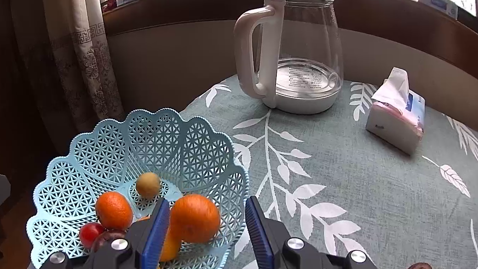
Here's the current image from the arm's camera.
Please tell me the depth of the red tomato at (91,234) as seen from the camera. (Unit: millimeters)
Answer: 171 mm, roughly.
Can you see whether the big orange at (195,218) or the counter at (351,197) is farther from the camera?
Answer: The counter, I'd say.
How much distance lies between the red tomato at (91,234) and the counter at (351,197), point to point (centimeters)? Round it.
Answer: ~26 cm
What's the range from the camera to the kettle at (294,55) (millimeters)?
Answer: 280 mm from the camera.
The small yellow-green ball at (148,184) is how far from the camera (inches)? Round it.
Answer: 8 in or so.
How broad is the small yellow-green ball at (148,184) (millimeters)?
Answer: Roughly 26 mm.
